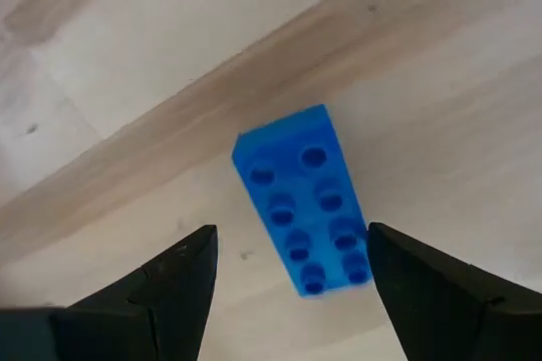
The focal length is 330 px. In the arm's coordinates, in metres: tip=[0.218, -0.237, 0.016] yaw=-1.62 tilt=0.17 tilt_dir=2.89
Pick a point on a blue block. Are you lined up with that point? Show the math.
Blue block: pixel (304, 200)
Spot straight below the gripper: (289, 233)
Gap right in the image ~ 0.005 m
Gap up in the image ~ 0.013 m
Image right, in the arm's axes = (cos(yaw), sin(yaw)) = (cos(-1.62), sin(-1.62)) = (-0.049, -0.999)
Image up, in the arm's axes = (-sin(yaw), cos(yaw)) = (0.999, -0.049)
Move = gap right * image right + gap up * image up = 0.005 * (-0.049, -0.999) + 0.013 * (0.999, -0.049) = (0.013, -0.006) m
Target = tip + move = (0.218, -0.237) + (0.013, -0.006) = (0.231, -0.243) m
Length of the move = sqrt(0.013**2 + (-0.006)**2) = 0.014 m
Lined up (within 0.02 m)? 0.014 < 0.02, so yes
